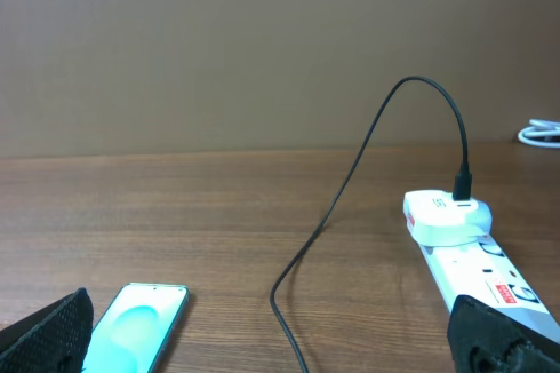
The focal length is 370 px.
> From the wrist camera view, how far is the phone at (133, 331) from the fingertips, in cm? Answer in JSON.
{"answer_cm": 25.4}
